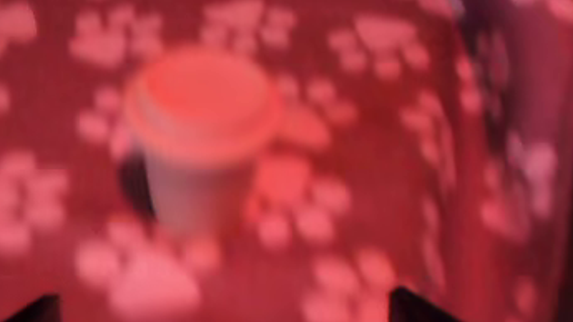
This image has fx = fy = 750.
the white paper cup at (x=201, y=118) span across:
3.2 cm
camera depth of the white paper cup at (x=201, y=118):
16.3 cm
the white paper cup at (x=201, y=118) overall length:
4.5 cm
